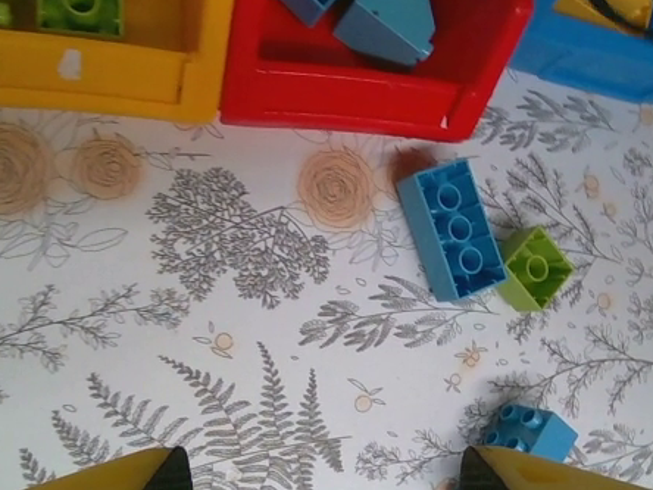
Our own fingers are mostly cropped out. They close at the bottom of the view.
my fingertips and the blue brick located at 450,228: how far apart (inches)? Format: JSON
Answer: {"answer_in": 8}
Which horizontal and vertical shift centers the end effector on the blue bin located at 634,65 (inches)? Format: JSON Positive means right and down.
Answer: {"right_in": 6, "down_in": -1}
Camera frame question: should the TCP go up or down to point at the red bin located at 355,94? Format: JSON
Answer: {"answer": "up"}
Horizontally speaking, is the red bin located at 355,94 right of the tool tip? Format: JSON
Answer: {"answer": true}
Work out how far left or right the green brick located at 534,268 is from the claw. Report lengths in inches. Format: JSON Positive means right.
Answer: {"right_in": 4}
